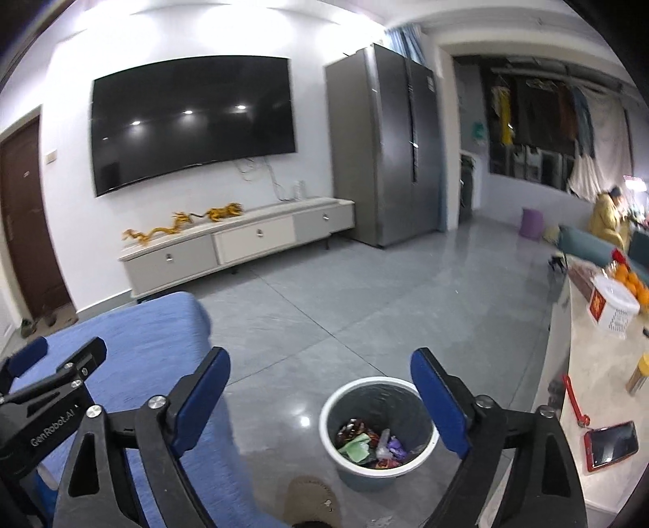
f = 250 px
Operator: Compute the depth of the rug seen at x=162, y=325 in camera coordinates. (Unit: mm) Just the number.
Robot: 428
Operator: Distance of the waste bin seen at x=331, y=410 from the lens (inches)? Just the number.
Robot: 19
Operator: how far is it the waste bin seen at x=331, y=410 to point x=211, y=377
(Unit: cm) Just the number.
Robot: 46
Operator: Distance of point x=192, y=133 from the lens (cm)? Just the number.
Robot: 131
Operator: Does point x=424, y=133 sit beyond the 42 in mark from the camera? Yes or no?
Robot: yes
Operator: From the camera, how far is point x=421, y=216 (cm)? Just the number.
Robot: 219
